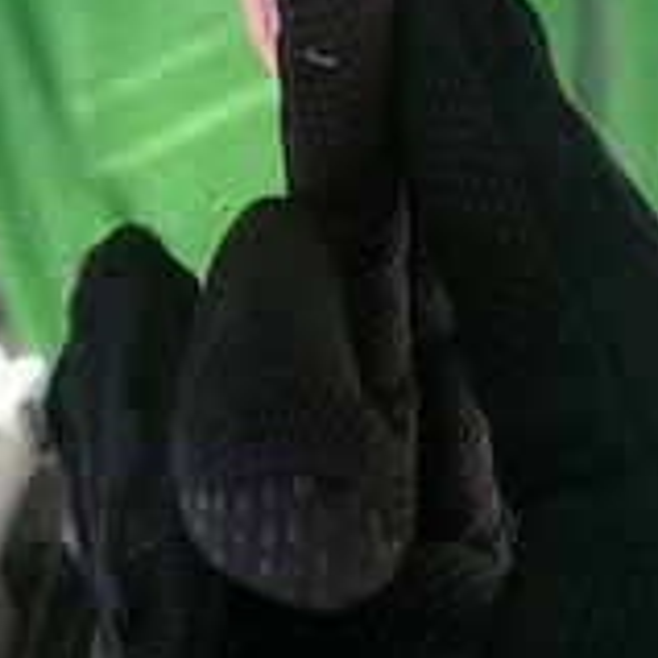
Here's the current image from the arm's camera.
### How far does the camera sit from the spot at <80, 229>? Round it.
1.2 m

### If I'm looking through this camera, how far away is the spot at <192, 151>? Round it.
1.2 m

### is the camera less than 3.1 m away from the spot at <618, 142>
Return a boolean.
true

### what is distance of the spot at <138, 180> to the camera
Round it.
1.2 m

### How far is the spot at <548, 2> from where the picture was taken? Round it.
1.2 m

